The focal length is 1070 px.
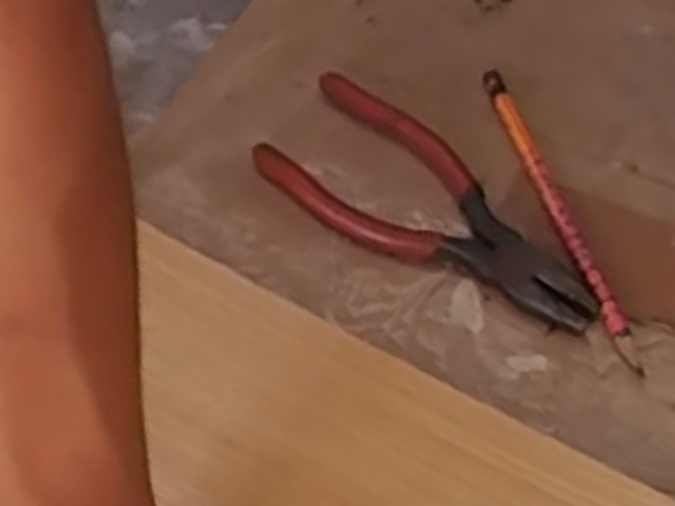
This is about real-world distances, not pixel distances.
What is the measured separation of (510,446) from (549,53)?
200mm

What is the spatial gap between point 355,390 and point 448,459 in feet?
0.15

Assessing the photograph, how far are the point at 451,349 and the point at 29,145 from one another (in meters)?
0.24

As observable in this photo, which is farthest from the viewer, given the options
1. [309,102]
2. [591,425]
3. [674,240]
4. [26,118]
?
[309,102]

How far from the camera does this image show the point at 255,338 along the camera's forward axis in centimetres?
42.3

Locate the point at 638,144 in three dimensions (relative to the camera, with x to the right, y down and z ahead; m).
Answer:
(0.132, -0.048, 0.462)

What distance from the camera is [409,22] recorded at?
51.7cm

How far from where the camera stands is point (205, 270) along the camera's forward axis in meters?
0.44

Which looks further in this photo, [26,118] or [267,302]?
[267,302]

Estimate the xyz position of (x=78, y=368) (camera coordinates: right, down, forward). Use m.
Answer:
(-0.061, 0.027, 0.262)

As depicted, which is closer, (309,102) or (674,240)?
(674,240)

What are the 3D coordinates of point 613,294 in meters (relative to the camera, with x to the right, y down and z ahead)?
(0.111, 0.017, 0.423)

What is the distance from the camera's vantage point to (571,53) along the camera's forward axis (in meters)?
0.49

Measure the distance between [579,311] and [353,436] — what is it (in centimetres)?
10.3

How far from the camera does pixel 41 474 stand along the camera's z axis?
27.2 centimetres

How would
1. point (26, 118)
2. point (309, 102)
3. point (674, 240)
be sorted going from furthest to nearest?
point (309, 102) > point (674, 240) > point (26, 118)

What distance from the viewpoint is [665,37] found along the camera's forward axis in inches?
19.56

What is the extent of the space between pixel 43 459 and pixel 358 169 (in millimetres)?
248

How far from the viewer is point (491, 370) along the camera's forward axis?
0.42 m

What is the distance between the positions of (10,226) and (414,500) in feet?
0.67

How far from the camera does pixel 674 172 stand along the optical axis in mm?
454

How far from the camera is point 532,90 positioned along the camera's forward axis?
49.0 centimetres

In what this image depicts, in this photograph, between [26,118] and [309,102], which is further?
[309,102]
